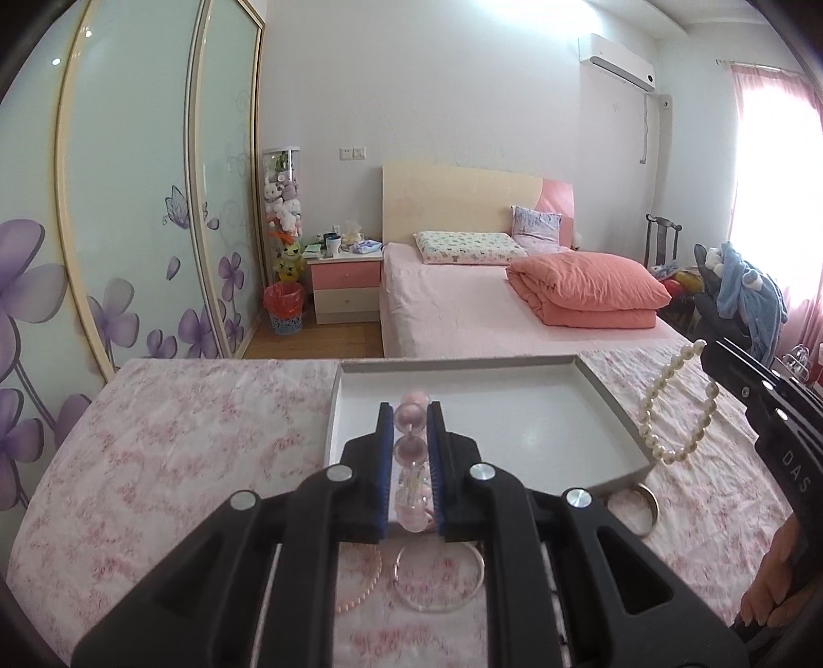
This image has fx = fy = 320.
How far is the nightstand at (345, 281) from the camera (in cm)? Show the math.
Real size ~ 46.3 cm
Endpoints: (344, 251), (347, 322)
Apparent size = sqrt((347 - 344)**2 + (322 - 251)**2) = 71 px
Depth = focal length * real size / apparent size = 320 * 46.3 / 71 = 208.7 cm
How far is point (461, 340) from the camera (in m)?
1.101
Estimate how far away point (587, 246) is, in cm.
239.8
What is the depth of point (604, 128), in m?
1.877
